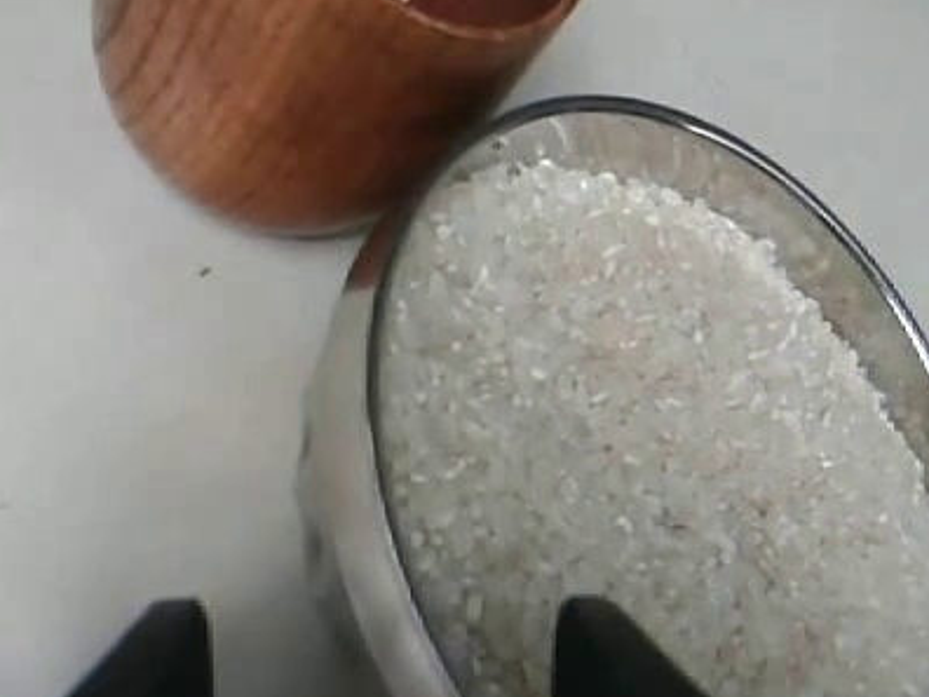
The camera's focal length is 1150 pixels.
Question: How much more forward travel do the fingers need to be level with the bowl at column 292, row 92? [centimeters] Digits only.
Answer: 9

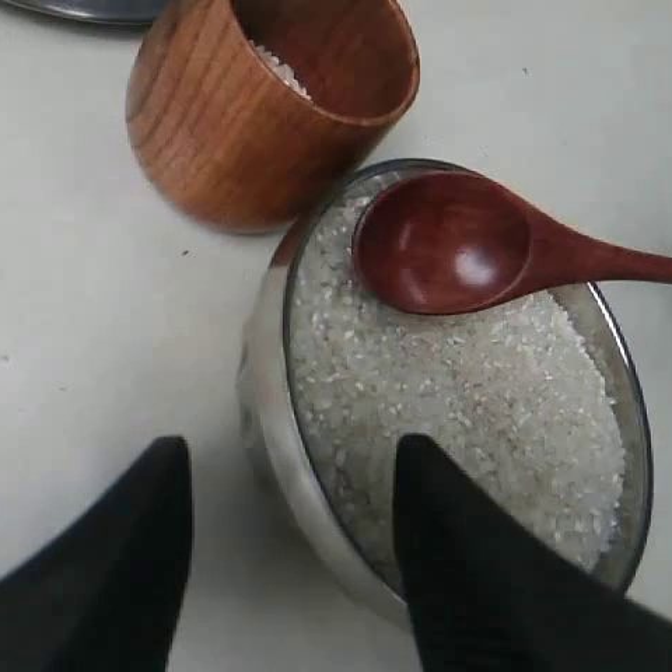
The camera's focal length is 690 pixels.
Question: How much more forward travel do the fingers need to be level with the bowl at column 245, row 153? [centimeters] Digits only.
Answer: 9

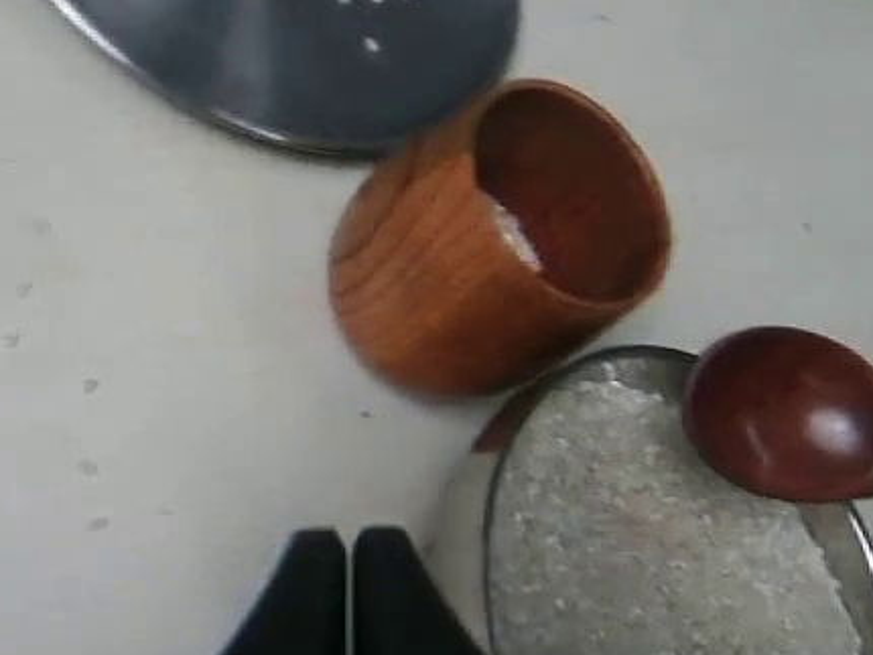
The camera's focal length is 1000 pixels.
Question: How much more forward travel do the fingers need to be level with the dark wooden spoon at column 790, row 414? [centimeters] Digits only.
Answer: 12

